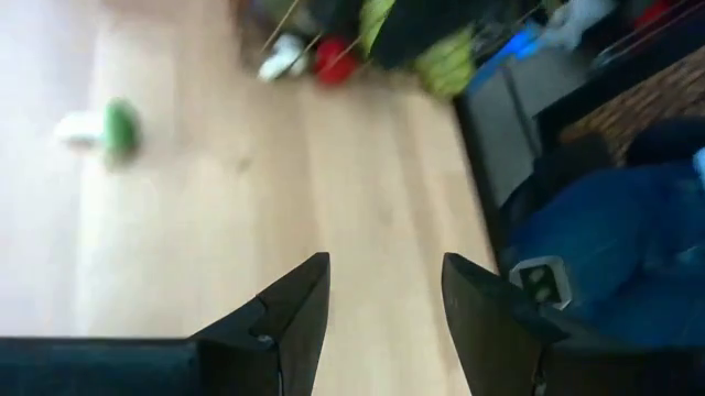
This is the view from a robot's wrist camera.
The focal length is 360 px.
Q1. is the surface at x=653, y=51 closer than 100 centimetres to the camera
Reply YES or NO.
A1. NO

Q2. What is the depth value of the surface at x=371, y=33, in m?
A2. 0.287 metres.

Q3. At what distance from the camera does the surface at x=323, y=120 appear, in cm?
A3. Close to 30.4 centimetres.

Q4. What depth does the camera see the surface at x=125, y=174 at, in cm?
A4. Around 21.2 centimetres.

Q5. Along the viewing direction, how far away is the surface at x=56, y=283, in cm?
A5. Looks like 17.9 centimetres.

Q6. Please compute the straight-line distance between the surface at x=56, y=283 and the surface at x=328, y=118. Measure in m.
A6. About 0.215 metres, straight-line.

